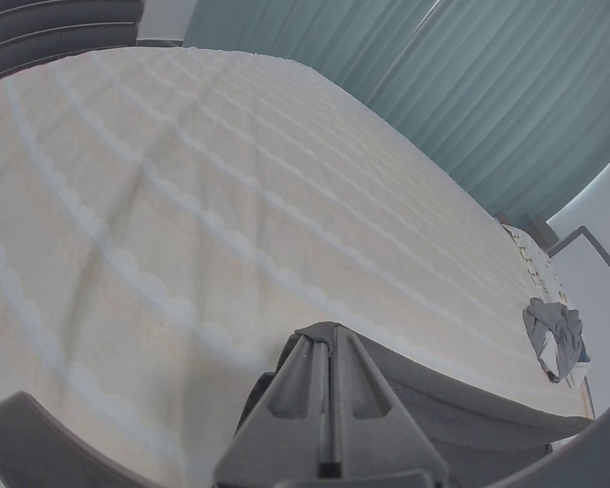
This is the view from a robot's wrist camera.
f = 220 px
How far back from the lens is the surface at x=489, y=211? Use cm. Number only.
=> 132.2
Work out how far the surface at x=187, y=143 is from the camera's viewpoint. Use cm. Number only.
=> 23.0
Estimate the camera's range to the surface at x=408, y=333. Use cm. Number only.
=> 22.9
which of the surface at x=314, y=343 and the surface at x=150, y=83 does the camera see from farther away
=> surface at x=150, y=83
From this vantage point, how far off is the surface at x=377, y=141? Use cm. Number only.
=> 62.9
